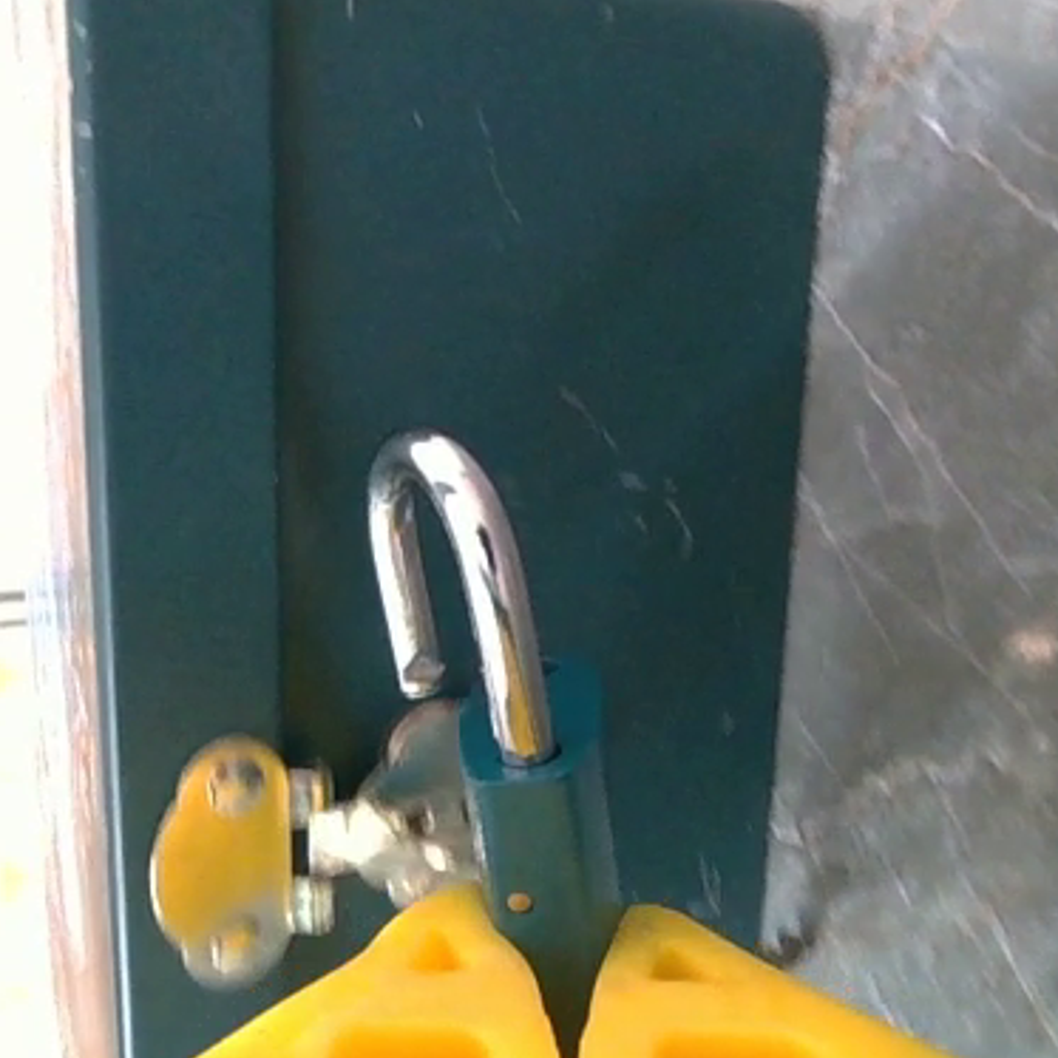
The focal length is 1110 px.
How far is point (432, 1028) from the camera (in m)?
0.072
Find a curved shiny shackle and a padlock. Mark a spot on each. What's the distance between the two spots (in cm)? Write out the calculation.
Curved shiny shackle: at (432, 463), depth ≈ 8.1 cm
Padlock: at (531, 733), depth ≈ 8.0 cm
Gap in the image plane ≈ 2.1 cm
Depth gap = 8.1 - 8.0 = 0.1 cm
Straight-line distance = √(gap in the image plane² + depth gap²) = √(2.1² + 0.1²) = 2.1 cm
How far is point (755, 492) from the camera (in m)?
0.123
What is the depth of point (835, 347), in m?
0.120
